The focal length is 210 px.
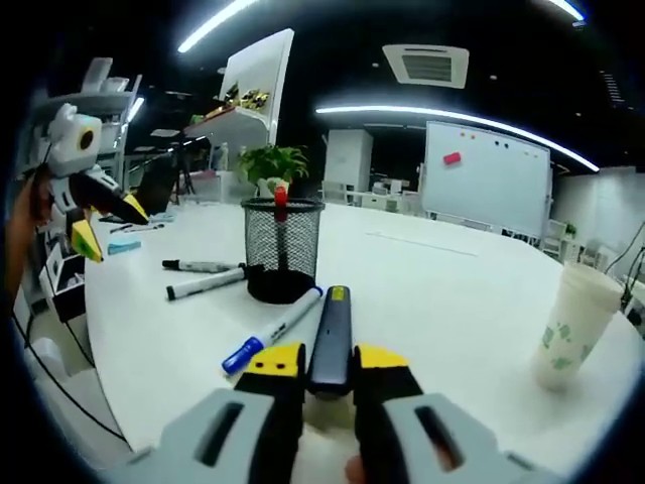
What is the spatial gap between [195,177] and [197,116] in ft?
1.64

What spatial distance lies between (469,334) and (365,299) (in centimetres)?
12.0

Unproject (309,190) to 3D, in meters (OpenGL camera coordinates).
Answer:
(-0.545, 1.319, -5.247)

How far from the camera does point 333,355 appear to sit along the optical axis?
109mm

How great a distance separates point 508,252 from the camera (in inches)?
19.35

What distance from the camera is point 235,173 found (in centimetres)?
101.4

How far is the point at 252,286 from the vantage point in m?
0.21

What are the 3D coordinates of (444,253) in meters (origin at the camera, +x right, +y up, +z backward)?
(0.253, -0.025, -0.426)

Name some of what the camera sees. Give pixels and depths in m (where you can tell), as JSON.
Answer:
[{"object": "blue-capped marker", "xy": [272, 332], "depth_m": 0.146}, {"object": "dark laser pointer", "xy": [331, 333], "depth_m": 0.130}, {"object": "paper cup", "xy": [567, 328]}, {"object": "black mesh pen holder", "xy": [283, 248]}, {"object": "red-capped marker", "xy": [279, 202], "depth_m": 0.174}]

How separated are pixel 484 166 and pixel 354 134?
4.69m

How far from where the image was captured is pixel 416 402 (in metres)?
0.05

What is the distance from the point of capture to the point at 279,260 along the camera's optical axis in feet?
0.63

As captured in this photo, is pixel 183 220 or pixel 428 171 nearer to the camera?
pixel 183 220

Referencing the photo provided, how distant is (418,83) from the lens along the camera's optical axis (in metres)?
2.11

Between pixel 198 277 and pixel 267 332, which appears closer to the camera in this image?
pixel 267 332

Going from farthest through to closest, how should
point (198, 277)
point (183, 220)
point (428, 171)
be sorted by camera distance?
1. point (428, 171)
2. point (183, 220)
3. point (198, 277)

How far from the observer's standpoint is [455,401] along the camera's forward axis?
3.63 inches

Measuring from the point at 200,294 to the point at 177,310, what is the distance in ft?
0.12
